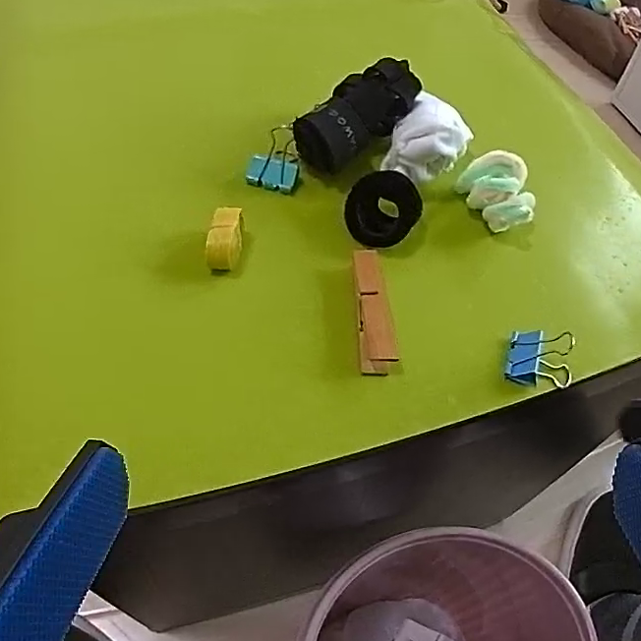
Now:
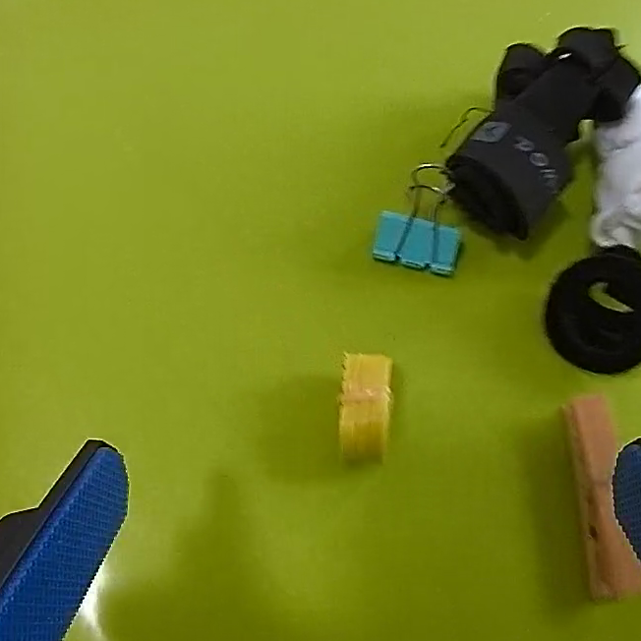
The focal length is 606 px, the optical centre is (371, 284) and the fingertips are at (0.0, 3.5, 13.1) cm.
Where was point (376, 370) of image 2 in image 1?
[232, 214]
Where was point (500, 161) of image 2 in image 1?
[318, 120]
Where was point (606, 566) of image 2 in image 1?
[368, 346]
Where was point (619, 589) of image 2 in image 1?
[377, 359]
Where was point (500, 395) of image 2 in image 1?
[313, 255]
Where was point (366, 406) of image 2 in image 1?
[223, 231]
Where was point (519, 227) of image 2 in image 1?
[330, 161]
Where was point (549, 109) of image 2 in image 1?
[360, 104]
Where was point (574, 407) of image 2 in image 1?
[354, 256]
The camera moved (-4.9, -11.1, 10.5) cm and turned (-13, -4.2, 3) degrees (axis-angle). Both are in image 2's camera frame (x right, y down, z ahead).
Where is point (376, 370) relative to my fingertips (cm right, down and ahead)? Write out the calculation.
Same point in image 1: (232, 214)
Lens distortion: small
Corrected for the turn = (232, 214) rotated by (13, 4.2, -3) degrees = (265, 77)
Parallax in y = 77 − 370 = -293 px
Pixels from centre = 77 − 284 = -207 px
Depth = (focal length × move down − pixels from centre × move ahead) ÷ parallax = (606 × (-11.1) − (-207) × 10.5) ÷ (-293) = (-6726.6 − (-2173.5)) ÷ (-293) = -4553.1 ÷ (-293) = 15.5 cm
Right of the camera = (x − centre x) × depth ÷ focal length = (376 − 371) × 15.5 ÷ 606 = 0.1 cm
Down from the camera = (y − centre y) × depth ÷ focal length = (370 − 284) × 15.5 ÷ 606 = 2.2 cm
Offset = (right, down, depth) − fingertips = (0.1, 2.2, 15.5) − (0.0, 3.5, 13.1) = (0.1, -1.3, 2.4) cm
Between the fingers? no
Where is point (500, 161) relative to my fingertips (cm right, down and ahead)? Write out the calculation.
Same point in image 1: (318, 120)
Lens distortion: small
Corrected for the turn = (318, 120) rotated by (13, 4.2, -3) degrees = (347, -37)
Parallax in y = -37 − 161 = -198 px
Pixels from centre = -37 − 284 = -321 px
Depth = (focal length × move down − pixels from centre × move ahead) ÷ parallax = (606 × (-11.1) − (-321) × 10.5) ÷ (-198) = (-6726.6 − (-3370.5)) ÷ (-198) = -3356.1 ÷ (-198) = 16.9 cm
Right of the camera = (x − centre x) × depth ÷ focal length = (500 − 371) × 16.9 ÷ 606 = 3.6 cm
Down from the camera = (y − centre y) × depth ÷ focal length = (161 − 284) × 16.9 ÷ 606 = -3.4 cm
Offset = (right, down, depth) − fingertips = (3.6, -3.4, 16.9) − (0.0, 3.5, 13.1) = (3.6, -6.9, 3.8) cm
Between the fingers? no
